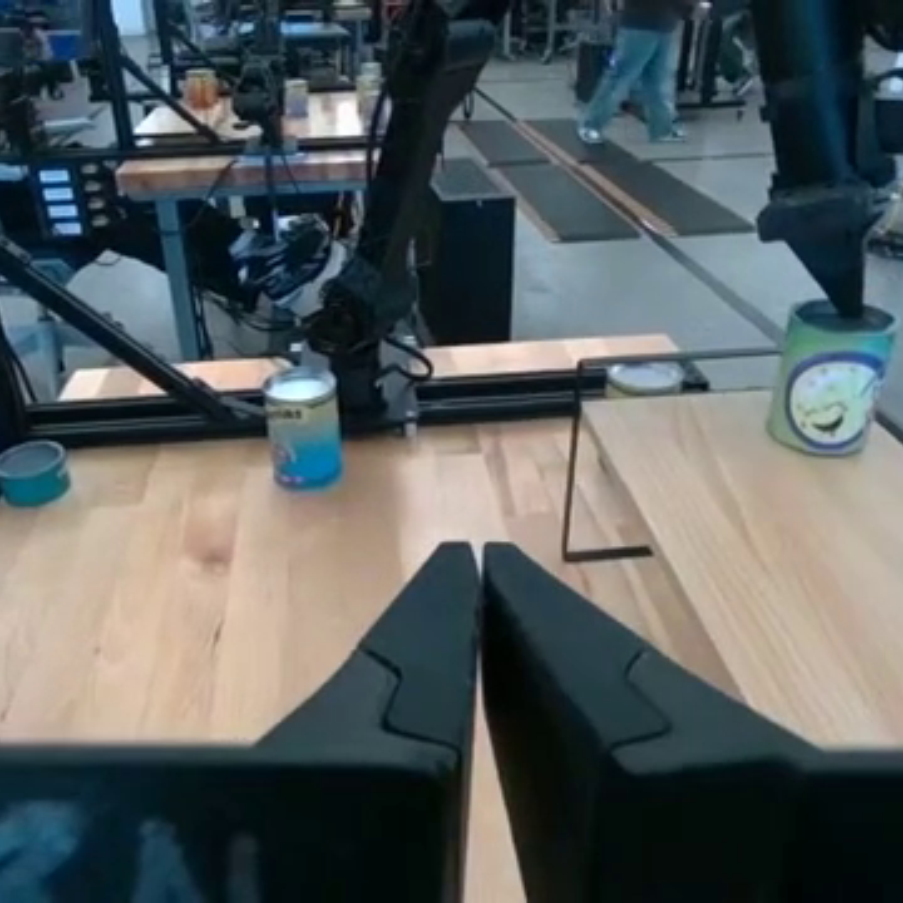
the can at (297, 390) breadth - 6.1 cm
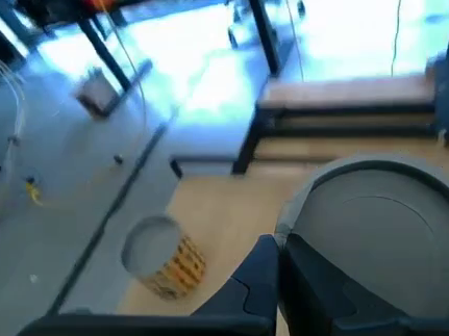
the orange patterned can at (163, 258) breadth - 5.6 cm
